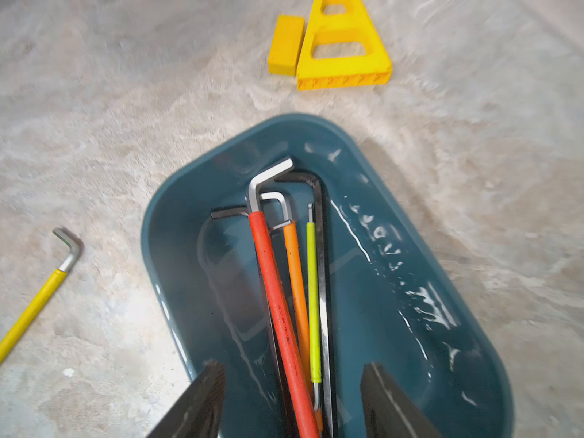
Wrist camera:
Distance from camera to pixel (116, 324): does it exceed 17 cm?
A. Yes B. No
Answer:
A
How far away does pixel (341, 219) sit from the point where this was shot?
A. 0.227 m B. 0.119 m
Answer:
A
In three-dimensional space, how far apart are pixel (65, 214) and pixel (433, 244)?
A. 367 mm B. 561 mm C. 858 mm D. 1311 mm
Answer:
A
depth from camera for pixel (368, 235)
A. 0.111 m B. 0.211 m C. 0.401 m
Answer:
B
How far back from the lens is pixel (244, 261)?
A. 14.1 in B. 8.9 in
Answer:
B
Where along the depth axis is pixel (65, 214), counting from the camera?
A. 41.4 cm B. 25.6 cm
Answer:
B
